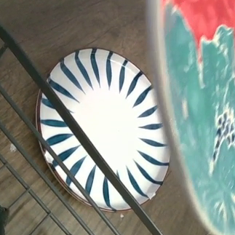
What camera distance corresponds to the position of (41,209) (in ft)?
0.928

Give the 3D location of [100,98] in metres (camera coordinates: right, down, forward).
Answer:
(-0.021, -0.024, 0.360)

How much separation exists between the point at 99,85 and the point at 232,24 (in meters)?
0.192

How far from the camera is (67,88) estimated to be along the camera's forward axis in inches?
13.01

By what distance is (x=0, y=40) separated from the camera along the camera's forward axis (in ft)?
0.991

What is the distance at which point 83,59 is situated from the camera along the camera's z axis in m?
0.354

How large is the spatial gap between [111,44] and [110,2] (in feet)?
0.248

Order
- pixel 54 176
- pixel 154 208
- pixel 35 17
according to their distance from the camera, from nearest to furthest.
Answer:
1. pixel 54 176
2. pixel 35 17
3. pixel 154 208

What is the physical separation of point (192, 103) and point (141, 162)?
23.1 centimetres

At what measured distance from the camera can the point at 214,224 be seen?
0.464 feet

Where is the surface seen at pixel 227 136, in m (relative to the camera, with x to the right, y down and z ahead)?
(0.076, 0.013, 0.196)

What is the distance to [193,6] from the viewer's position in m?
0.154

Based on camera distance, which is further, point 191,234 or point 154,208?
point 191,234

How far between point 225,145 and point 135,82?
0.229 metres

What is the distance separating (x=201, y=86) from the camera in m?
0.165

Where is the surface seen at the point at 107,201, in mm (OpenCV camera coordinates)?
(-10, 94, 321)

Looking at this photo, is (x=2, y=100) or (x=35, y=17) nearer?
(x=2, y=100)

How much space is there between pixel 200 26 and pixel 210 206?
0.330 ft

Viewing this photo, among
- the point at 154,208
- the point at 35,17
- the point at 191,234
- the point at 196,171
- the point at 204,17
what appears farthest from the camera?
the point at 191,234

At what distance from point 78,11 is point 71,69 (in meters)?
0.097

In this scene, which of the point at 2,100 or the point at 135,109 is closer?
the point at 2,100

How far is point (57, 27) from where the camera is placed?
1.164ft

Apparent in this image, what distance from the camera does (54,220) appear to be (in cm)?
27.3
